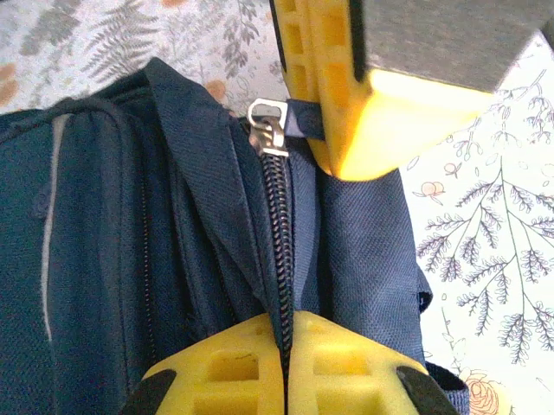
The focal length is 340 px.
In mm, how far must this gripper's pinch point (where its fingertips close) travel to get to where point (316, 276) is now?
21

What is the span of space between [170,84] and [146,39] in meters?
0.309

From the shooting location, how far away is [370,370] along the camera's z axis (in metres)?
0.063

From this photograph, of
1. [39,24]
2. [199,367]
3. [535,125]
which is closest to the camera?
[199,367]

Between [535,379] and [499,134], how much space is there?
0.474 ft

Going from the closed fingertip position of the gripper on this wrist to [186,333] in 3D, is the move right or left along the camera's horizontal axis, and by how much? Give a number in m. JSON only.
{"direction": "left", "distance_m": 0.034}

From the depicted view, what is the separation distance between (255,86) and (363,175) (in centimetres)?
22.3

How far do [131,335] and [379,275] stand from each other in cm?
8.3

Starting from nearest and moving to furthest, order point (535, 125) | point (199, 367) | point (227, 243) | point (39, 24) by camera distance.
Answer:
1. point (199, 367)
2. point (227, 243)
3. point (535, 125)
4. point (39, 24)

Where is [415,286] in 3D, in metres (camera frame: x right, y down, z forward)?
(0.043, 0.025, 0.106)

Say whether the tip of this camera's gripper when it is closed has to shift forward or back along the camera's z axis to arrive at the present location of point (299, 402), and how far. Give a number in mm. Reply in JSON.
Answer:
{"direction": "back", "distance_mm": 39}

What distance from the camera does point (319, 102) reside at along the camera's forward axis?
0.309 feet

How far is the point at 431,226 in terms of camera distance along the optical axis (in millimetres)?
206

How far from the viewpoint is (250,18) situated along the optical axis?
0.336 metres

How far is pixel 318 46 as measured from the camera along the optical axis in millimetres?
80

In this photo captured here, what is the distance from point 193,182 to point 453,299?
0.161 meters

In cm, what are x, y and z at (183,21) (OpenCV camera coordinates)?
(-10.6, -20.4, 36.5)

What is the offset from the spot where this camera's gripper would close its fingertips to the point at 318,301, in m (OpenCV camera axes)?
(0.010, -0.005, 0.012)

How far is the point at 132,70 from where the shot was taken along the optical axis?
35.2cm

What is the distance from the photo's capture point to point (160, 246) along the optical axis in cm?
12.4

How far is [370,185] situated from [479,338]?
0.421 feet

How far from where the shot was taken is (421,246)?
7.98 inches

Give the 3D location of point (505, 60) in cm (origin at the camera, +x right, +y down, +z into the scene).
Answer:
(5.0, -3.3, 7.5)

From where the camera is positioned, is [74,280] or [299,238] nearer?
[299,238]

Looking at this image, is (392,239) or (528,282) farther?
(528,282)

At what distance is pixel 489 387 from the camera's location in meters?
0.166
